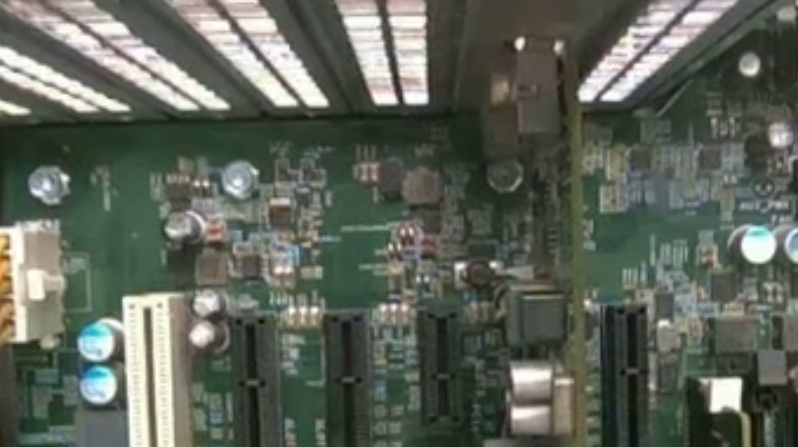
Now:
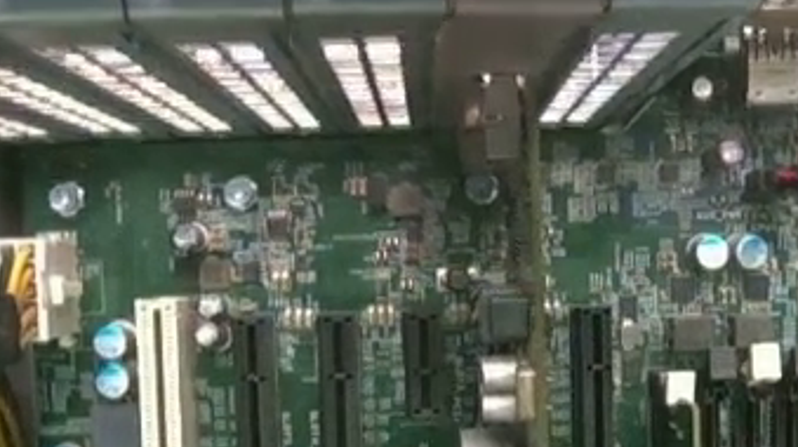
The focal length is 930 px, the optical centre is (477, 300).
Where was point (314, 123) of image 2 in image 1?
[322, 100]
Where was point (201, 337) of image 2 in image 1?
[195, 338]
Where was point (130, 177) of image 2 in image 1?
[119, 161]
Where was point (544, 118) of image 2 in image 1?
[580, 94]
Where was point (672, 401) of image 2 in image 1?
[716, 409]
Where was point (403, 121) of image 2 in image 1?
[421, 98]
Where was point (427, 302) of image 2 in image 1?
[445, 299]
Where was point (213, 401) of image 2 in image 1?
[209, 407]
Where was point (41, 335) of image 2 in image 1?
[18, 335]
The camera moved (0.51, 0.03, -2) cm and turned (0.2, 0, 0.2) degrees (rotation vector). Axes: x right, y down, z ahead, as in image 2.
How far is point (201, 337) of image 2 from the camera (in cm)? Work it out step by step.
Match in image 1: (195, 338)
Lens distortion: small
Corrected for the turn = (195, 338) rotated by (-0.2, 0, -0.2) degrees = (195, 342)
Disparity in x = 195 - 201 = -6 px, too small to triangulate
Depth ~ 21.5 cm
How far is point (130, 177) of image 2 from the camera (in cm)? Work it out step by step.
Match in image 1: (119, 161)
Lens distortion: small
Corrected for the turn = (119, 161) rotated by (-0.2, 0, -0.2) degrees = (119, 166)
Disparity in x = 119 - 130 = -11 px
Pixels from centre = 119 - 477 = -358 px
Depth = (focal length * move right - pixels from centre * move ahead) / disparity = (930 * 0.51 - (-358) * (-2)) / (-11) = (474.3 - 716) / (-11) = -241.7 / (-11) = 22.0 cm
